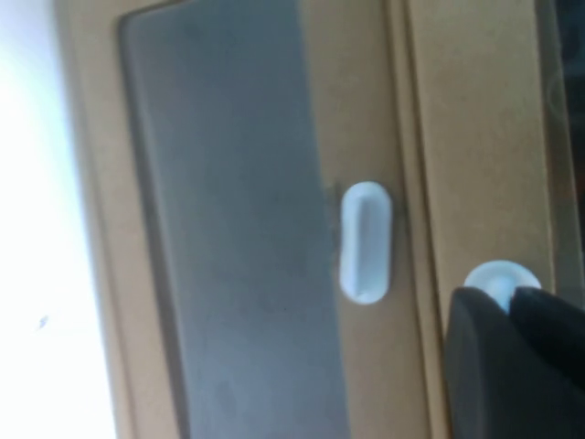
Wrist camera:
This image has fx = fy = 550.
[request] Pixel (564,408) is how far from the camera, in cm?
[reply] It's roughly 6.1 cm from the lens.
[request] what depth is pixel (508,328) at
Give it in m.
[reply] 0.091 m.
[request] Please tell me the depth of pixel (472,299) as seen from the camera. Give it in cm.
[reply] 10.8 cm, roughly.
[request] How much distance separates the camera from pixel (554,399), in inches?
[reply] 2.6 in, roughly.
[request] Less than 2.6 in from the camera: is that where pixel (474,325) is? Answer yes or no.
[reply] No
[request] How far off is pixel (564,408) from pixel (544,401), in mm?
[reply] Estimated: 3 mm.
